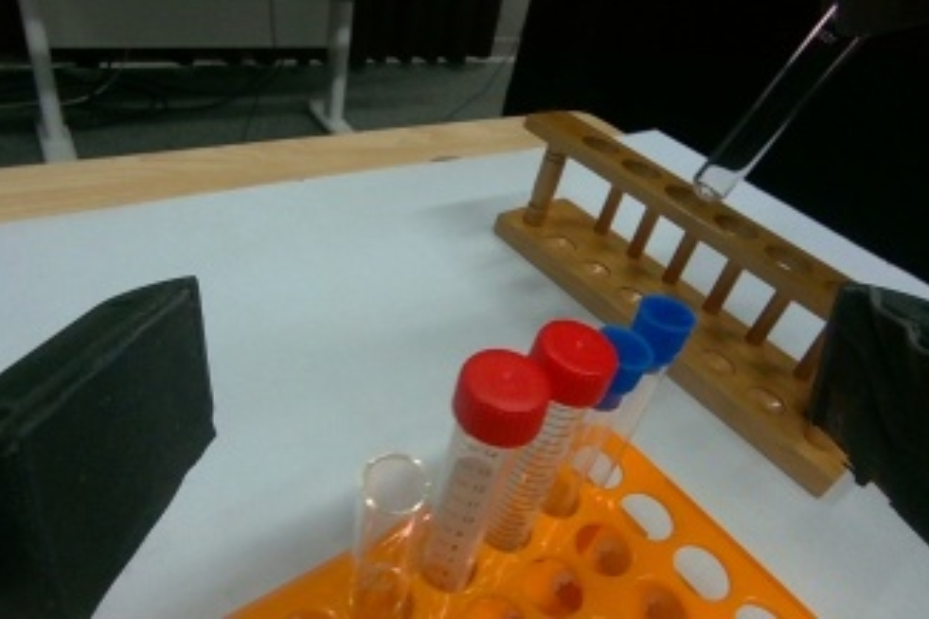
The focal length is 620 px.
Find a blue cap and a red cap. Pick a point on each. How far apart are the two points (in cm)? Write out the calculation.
Blue cap: at (663, 325), depth ≈ 17.2 cm
Red cap: at (498, 401), depth ≈ 12.8 cm
Difference across the image ≈ 5.1 cm
Depth difference = 17.2 − 12.8 = 4.4 cm
Distance = √(difference across the image² + depth difference²) = √(5.1² + 4.4²) = 6.7 cm
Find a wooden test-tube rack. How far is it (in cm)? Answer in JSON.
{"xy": [734, 370], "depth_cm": 32.7}
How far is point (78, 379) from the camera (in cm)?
6.1
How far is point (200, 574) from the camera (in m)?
0.206
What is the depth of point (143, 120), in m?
1.720
